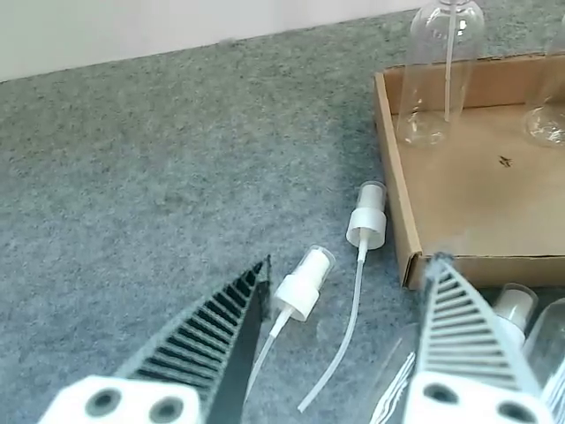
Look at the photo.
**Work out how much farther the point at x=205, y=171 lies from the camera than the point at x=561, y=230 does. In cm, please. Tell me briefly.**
My estimate is 6.7 centimeters.

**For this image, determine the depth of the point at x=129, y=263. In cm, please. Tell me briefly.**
26.5 centimeters, roughly.

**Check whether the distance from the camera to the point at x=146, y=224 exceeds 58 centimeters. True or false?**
false

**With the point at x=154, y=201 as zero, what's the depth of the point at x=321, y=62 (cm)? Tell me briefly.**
My estimate is 7.0 centimeters.

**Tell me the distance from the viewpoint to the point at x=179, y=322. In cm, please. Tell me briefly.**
Estimated at 10.0 centimeters.

